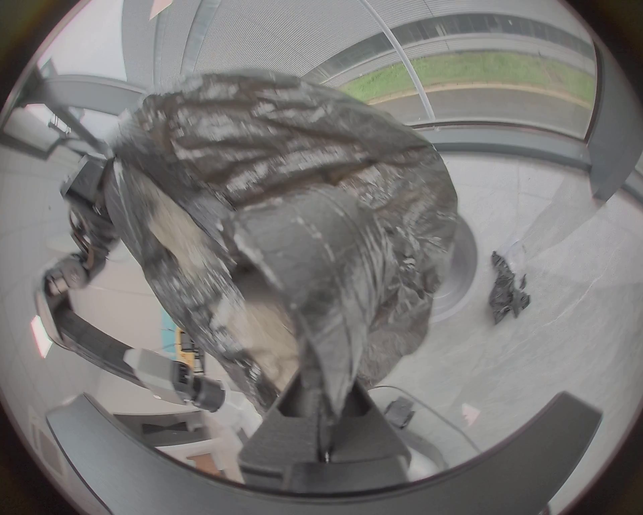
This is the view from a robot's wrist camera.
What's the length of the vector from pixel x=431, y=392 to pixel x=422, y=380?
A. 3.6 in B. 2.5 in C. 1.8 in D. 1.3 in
C
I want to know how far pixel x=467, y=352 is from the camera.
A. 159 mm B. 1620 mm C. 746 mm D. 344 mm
D
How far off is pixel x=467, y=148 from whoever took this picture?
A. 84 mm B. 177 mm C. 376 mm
C
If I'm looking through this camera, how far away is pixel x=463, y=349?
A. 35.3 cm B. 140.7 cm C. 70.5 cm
A
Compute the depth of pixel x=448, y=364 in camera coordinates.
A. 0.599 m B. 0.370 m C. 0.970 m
B
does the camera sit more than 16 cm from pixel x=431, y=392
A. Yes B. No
A
